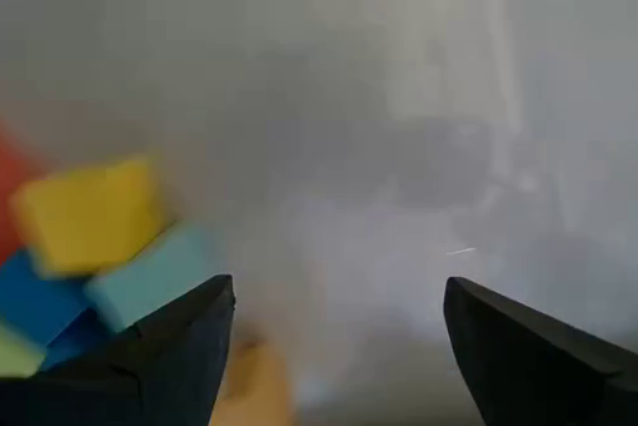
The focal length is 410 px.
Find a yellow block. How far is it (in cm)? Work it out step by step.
Position in the image: (88, 211)
Edge pixels: (77, 170), (105, 266)
Apparent size = sqrt((105 - 77)**2 + (266 - 170)**2) = 100 px
Real size ~ 3.2 cm
Distance = focal length * real size / apparent size = 410 * 3.2 / 100 = 13.1 cm
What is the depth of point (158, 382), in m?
0.064
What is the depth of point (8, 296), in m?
0.139
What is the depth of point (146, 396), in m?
0.061
